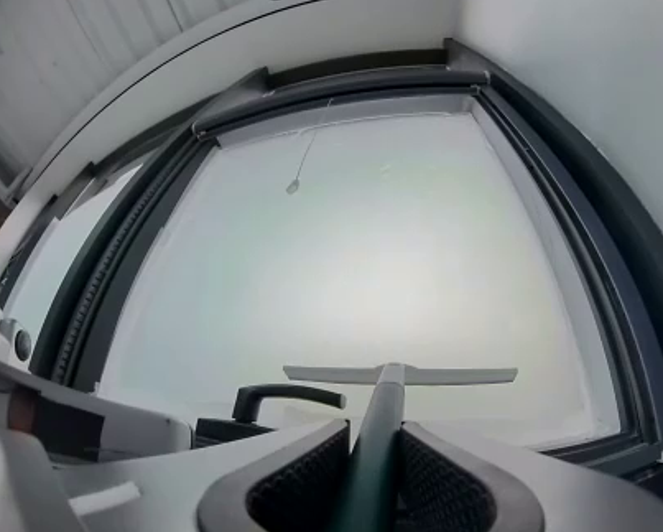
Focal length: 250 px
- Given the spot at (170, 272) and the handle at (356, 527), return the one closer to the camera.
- The handle at (356, 527)
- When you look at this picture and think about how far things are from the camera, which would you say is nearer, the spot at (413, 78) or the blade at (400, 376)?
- The blade at (400, 376)
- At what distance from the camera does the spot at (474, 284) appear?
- 27.8 centimetres
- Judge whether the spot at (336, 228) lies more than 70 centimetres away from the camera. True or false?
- False
